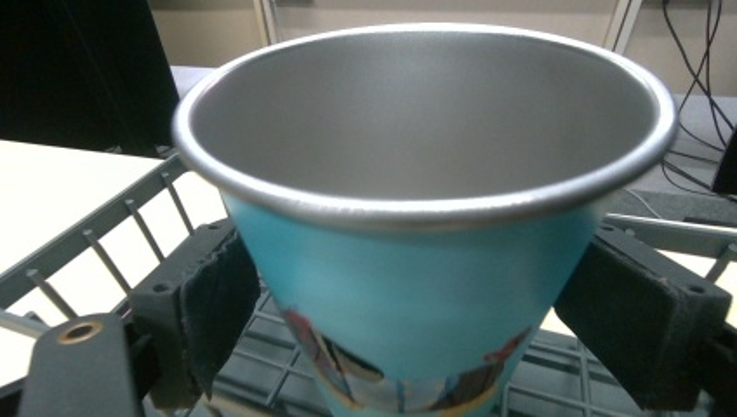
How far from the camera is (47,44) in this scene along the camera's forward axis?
3.653ft

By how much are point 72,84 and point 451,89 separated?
1.516 meters

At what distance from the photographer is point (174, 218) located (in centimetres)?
30.5

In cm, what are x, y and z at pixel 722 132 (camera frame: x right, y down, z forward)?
(108.9, -23.2, 115.5)

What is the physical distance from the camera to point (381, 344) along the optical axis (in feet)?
0.172

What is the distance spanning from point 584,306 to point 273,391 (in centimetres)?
12.9

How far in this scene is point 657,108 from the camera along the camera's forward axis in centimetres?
4.7

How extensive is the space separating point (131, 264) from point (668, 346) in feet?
0.975

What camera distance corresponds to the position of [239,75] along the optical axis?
70 mm

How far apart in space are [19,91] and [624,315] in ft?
4.959

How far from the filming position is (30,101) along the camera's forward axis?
3.680ft

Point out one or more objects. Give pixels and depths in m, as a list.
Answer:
- rack (79, 247): 0.134 m
- cup (418, 287): 0.042 m

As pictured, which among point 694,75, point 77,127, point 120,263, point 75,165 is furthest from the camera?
point 77,127

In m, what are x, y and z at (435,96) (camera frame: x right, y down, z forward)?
(0.016, -0.027, 0.092)

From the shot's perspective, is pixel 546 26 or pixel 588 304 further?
pixel 546 26

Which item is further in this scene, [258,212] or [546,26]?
[546,26]

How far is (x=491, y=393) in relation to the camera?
0.072 metres

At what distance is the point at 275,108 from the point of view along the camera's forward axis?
0.261 feet
